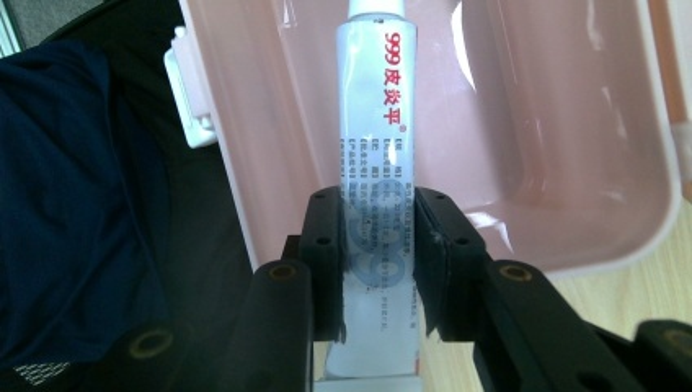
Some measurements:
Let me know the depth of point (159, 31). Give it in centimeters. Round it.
roughly 38 cm
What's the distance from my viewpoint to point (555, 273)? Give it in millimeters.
roughly 137 mm
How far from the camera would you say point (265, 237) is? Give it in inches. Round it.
roughly 6 in
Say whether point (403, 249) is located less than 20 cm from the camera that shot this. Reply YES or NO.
YES
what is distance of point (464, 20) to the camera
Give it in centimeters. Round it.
roughly 25 cm
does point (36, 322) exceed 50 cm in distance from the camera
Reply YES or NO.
NO
